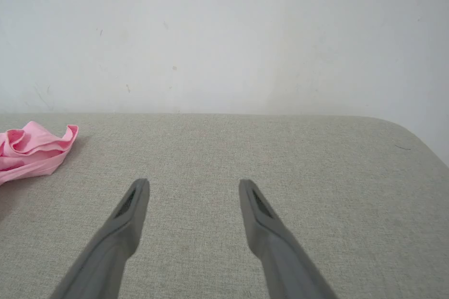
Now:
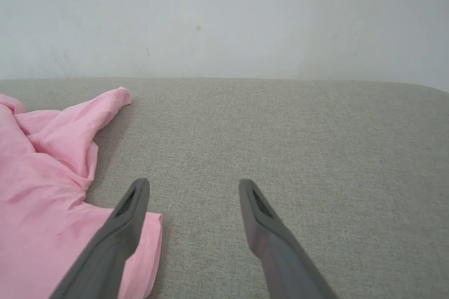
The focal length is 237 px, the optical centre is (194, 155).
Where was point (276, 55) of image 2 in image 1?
[246, 92]
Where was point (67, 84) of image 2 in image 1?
[48, 120]
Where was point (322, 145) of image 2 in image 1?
[282, 177]
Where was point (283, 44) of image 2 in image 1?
[251, 83]
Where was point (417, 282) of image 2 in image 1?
out of view
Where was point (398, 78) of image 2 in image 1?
[355, 111]
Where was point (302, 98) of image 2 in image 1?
[267, 133]
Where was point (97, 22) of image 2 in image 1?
[80, 61]
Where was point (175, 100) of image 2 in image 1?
[151, 136]
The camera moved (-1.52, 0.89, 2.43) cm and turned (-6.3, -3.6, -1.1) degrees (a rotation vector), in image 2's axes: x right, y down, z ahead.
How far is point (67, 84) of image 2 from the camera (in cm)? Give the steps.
In image 1: (48, 120)
Lens distortion: small
Without the rotation = (48, 120) rotated by (6.3, 3.6, 1.1) degrees = (66, 92)
Shift in y = 92 - 84 = 8 px, too small to triangulate
Depth ≈ 44.5 cm
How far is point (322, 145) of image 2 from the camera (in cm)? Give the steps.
In image 1: (282, 177)
Lens distortion: small
Without the rotation = (282, 177) rotated by (6.3, 3.6, 1.1) degrees = (299, 153)
Shift in x = 299 - 322 = -23 px
Pixels from centre = 299 - 194 = 105 px
Depth = (focal length × move right - pixels from centre × move ahead) / shift = (237 × (-1.52) - 105 × 2.43) / (-23) = (-360.24 - 255.15) / (-23) = -615.39 / (-23) = 26.8 cm
